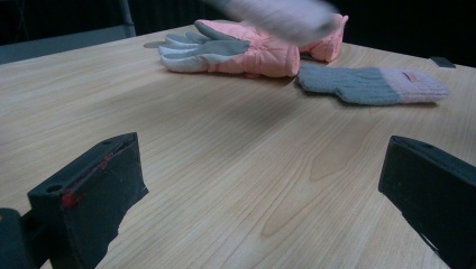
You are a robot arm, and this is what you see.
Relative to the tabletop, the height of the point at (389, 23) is 1 inch.
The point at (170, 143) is 0 inches above the tabletop.
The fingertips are 2 inches off the tabletop.
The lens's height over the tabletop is 5 inches.
